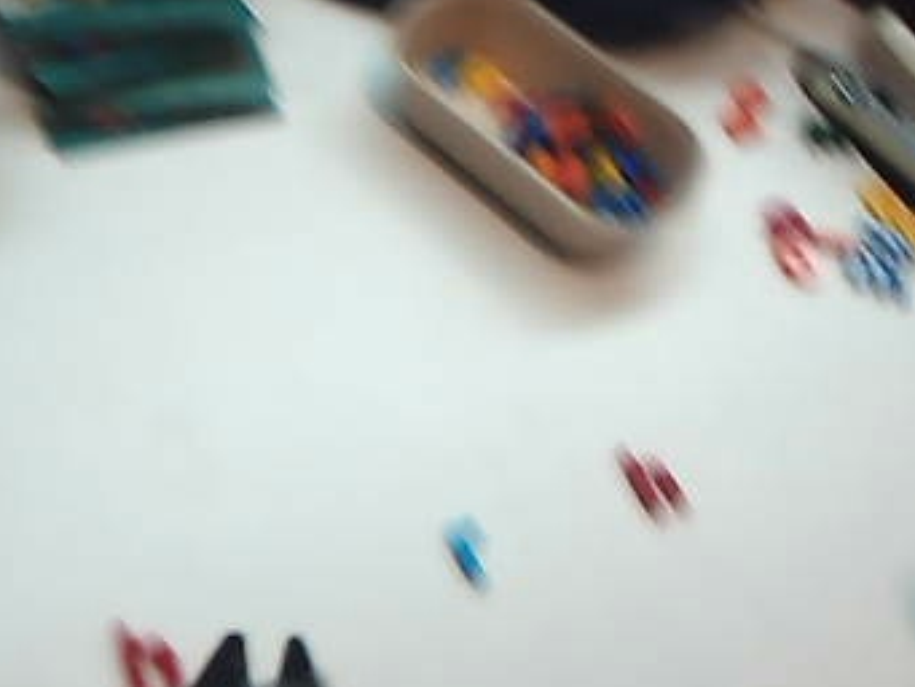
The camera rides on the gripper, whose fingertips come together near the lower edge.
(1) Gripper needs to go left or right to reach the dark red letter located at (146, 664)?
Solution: Left.
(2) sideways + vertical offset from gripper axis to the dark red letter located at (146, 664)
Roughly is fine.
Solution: Left 9 centimeters / down 32 centimeters.
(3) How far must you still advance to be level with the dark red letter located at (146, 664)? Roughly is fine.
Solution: 27 centimeters.
